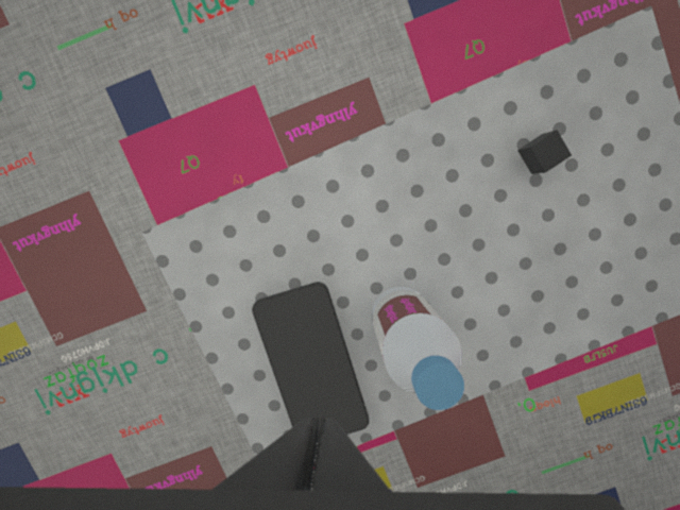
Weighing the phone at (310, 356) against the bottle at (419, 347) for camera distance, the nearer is the bottle.
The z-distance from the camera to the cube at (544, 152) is 34.8 cm.
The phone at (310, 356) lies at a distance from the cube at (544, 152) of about 27.9 cm.
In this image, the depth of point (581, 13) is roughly 35.7 cm.
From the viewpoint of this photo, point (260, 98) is 36.4 cm away.
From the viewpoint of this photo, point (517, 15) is 35.7 cm away.
